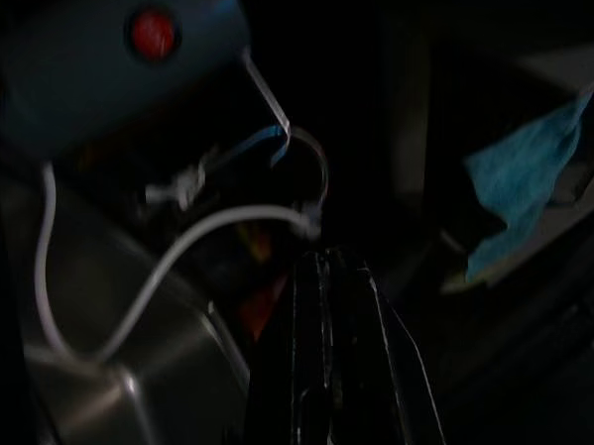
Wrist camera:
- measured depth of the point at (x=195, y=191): 59 cm.
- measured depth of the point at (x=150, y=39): 36 cm.
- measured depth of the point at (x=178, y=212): 61 cm.
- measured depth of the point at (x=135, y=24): 35 cm.
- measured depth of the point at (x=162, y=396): 67 cm.
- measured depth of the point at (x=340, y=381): 7 cm.
